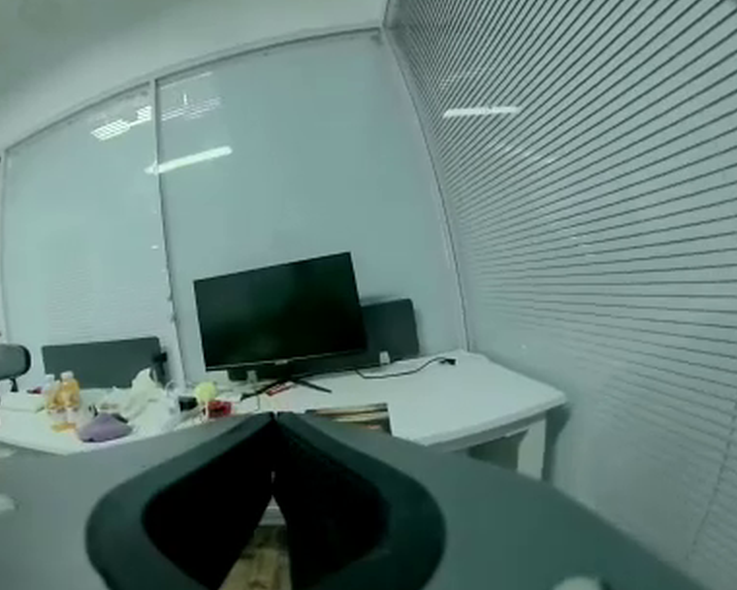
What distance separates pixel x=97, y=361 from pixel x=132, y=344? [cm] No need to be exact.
Straight line: 24 cm.
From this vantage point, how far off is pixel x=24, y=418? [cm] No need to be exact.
57 cm or so.
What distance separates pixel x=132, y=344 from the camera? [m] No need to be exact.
I'd say 1.00 m.
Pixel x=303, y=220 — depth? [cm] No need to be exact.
I'd estimate 114 cm.
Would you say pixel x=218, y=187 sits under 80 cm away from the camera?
Nope
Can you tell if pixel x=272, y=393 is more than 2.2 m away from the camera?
Nope
